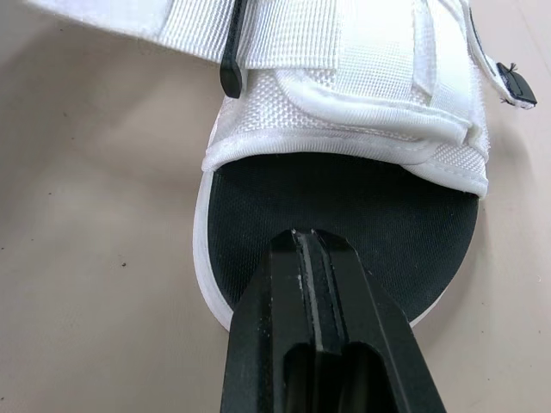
- distance from camera to pixel x=167, y=361?
Options: 0.063 m | 0.031 m | 0.090 m | 0.044 m
- 0.090 m
- distance from camera to pixel x=415, y=46?
Options: 0.157 m | 0.499 m | 0.088 m | 0.280 m
- 0.088 m
- distance from camera to pixel x=67, y=212?
Options: 0.025 m | 0.013 m | 0.050 m | 0.101 m
- 0.101 m
- distance from camera to pixel x=190, y=51?
Options: 0.042 m | 0.135 m | 0.076 m | 0.241 m
- 0.076 m
- distance from camera to pixel x=445, y=353?
Options: 0.109 m | 0.051 m
- 0.109 m
